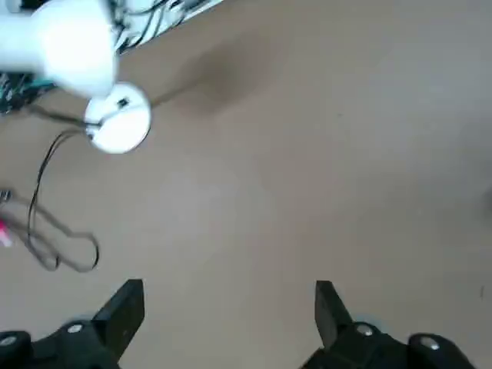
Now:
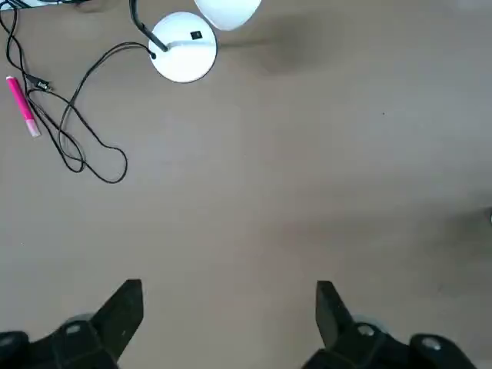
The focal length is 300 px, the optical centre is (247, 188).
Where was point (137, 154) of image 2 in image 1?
[104, 235]
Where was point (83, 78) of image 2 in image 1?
[38, 177]
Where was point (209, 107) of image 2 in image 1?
[158, 167]
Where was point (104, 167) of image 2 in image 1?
[77, 257]
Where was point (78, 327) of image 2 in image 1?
on the gripper
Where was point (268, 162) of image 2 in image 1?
[234, 204]
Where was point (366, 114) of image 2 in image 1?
[322, 121]
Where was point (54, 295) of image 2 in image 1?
out of view
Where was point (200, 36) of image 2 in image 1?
[126, 103]
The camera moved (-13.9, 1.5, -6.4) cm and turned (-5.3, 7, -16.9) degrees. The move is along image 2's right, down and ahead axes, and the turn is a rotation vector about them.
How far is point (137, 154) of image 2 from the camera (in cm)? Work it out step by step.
Match in image 1: (104, 235)
Lens distortion: small
With the camera's turn undone = (104, 235) rotated by (5.3, -7, 16.9) degrees = (53, 158)
Parallax in x = 53 − 137 = -84 px
Pixels from centre = 53 − 247 = -194 px
Depth = (focal length × move right − pixels from centre × move ahead) / parallax = (300 × (-13.9) − (-194) × (-6.4)) / (-84) = (-4170 − 1241.6) / (-84) = -5411.6 / (-84) = 64.4 cm
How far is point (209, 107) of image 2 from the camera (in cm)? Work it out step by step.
Match in image 1: (158, 167)
Lens distortion: small
With the camera's turn undone = (158, 167) rotated by (5.3, -7, 16.9) degrees = (130, 105)
Parallax in x = 130 − 209 = -79 px
Pixels from centre = 130 − 247 = -117 px
Depth = (focal length × move right − pixels from centre × move ahead) / parallax = (300 × (-13.9) − (-117) × (-6.4)) / (-79) = (-4170 − 748.8) / (-79) = -4918.8 / (-79) = 62.3 cm
